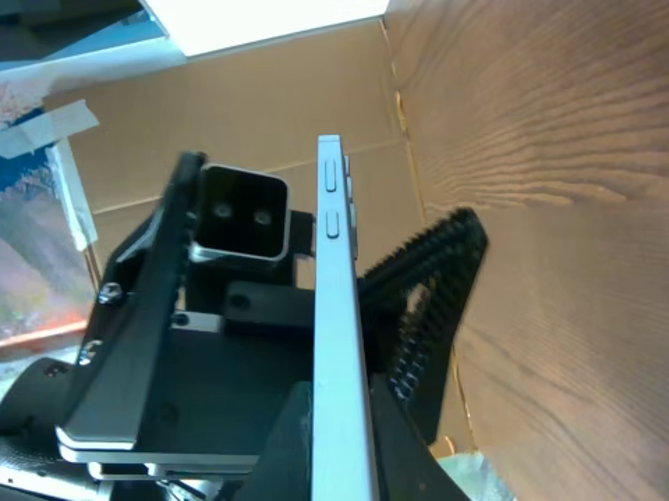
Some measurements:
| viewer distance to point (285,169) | 30.9 inches |
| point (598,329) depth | 14.4 inches |
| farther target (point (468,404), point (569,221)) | Point (468,404) |
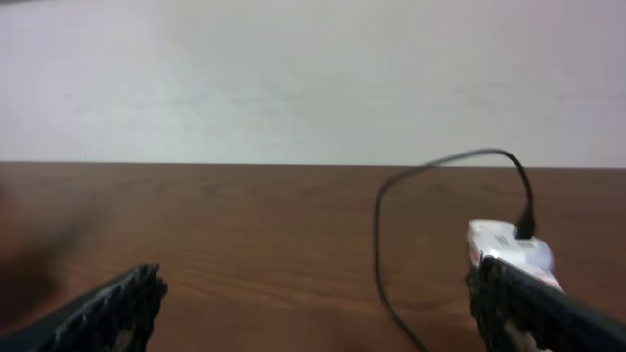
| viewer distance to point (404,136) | 23.6 inches |
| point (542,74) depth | 20.1 inches |
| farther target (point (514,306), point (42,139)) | Point (42,139) |
